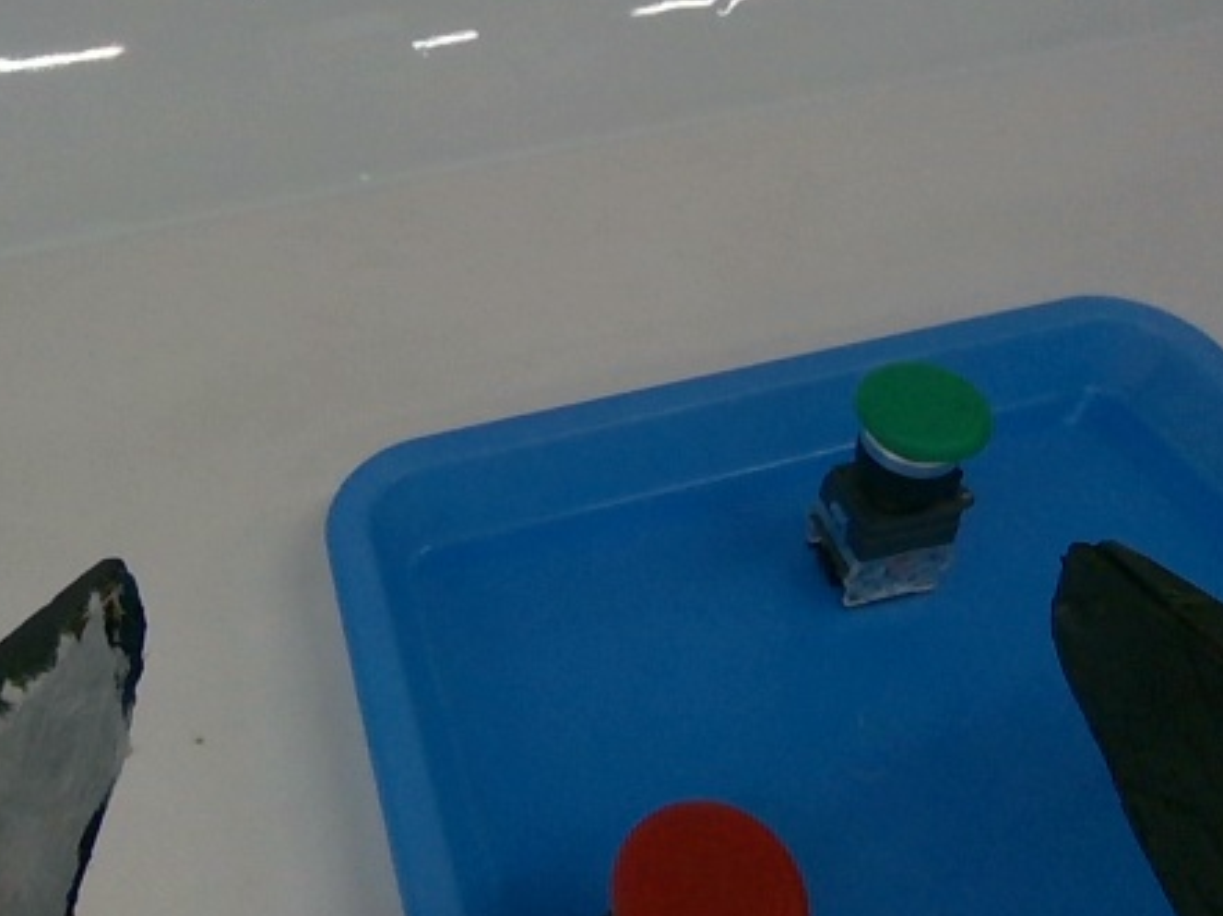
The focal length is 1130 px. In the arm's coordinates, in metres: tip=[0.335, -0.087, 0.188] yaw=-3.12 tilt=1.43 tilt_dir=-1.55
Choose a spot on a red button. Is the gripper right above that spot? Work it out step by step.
Red button: at (709, 892)
Spot straight below the gripper: below the image
Gap right in the image ~ 0.028 m
Gap up in the image ~ 0.035 m
Image right, in the arm's axes = (cos(yaw), sin(yaw)) = (cos(-3.12), sin(-3.12)) = (-1.000, -0.022)
Image up, in the arm's axes = (-sin(yaw), cos(yaw)) = (0.022, -1.000)
Move = gap right * image right + gap up * image up = 0.028 * (-1.000, -0.022) + 0.035 * (0.022, -1.000) = (-0.027, -0.036) m
Goal = tip + move = (0.335, -0.087) + (-0.027, -0.036) = (0.308, -0.123) m
Length of the move = sqrt((-0.027)**2 + (-0.036)**2) = 0.045 m
Lined up (within 0.02 m)? 0.045 >= 0.02, so no
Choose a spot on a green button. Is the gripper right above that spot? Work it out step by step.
Green button: at (922, 413)
Spot straight below the gripper: below the image
Gap right in the image ~ 0.105 m
Gap up in the image ~ 0.164 m
Image right, in the arm's axes = (cos(yaw), sin(yaw)) = (cos(-3.12), sin(-3.12)) = (-1.000, -0.022)
Image up, in the arm's axes = (-sin(yaw), cos(yaw)) = (0.022, -1.000)
Move = gap right * image right + gap up * image up = 0.105 * (-1.000, -0.022) + 0.164 * (0.022, -1.000) = (-0.101, -0.166) m
Goal = tip + move = (0.335, -0.087) + (-0.101, -0.166) = (0.234, -0.253) m
Length of the move = sqrt((-0.101)**2 + (-0.166)**2) = 0.194 m
Lined up (within 0.02 m)? 0.194 >= 0.02, so no
